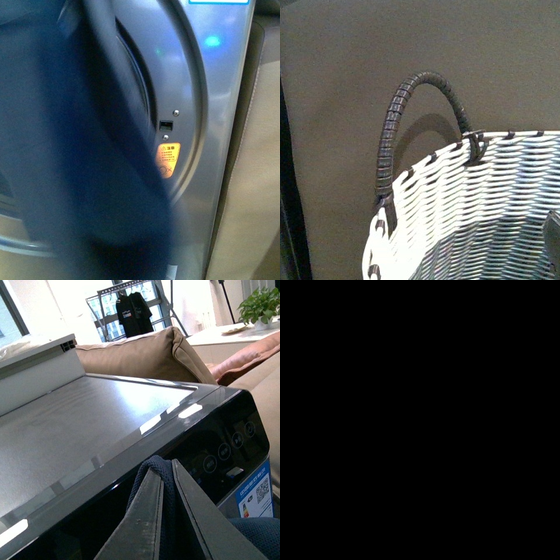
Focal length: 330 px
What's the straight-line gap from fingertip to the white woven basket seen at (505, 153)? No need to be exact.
29 centimeters
